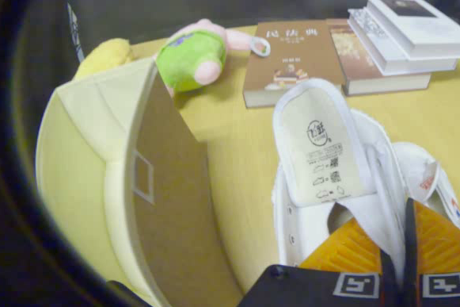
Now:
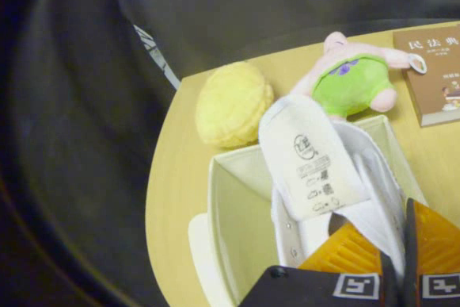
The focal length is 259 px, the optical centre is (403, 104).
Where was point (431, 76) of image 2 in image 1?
[270, 60]
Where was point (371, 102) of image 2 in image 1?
[195, 74]
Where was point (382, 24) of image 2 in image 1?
[262, 20]
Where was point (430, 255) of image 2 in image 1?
on the gripper
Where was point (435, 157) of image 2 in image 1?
[249, 138]
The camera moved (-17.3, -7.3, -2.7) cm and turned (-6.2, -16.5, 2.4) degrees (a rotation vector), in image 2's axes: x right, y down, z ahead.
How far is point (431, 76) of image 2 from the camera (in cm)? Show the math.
In image 1: (270, 60)
Lens distortion: too large to triangulate
Estimated depth ≈ 49.4 cm
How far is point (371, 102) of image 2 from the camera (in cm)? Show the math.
In image 1: (195, 74)
Lens distortion: too large to triangulate
Estimated depth ≈ 40.1 cm
